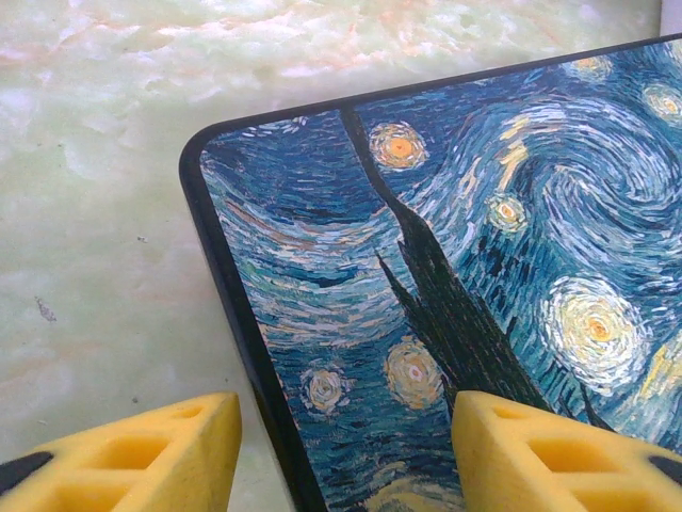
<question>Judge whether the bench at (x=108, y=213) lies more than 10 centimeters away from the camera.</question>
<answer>yes</answer>
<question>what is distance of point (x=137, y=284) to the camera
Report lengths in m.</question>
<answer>0.175 meters, roughly.</answer>
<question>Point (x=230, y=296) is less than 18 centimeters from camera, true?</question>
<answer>yes</answer>
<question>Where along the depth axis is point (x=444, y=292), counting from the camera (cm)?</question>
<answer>Approximately 10.6 centimeters.</answer>
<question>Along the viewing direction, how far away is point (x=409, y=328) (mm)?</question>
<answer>Roughly 101 millimeters.</answer>
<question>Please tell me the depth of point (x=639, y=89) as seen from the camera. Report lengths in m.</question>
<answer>Somewhere near 0.154 meters.</answer>
